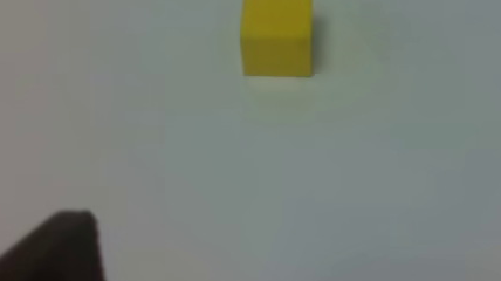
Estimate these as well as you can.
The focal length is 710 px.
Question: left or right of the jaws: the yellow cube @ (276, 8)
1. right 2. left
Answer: 2

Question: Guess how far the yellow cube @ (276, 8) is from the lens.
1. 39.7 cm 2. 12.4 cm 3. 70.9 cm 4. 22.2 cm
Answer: 1

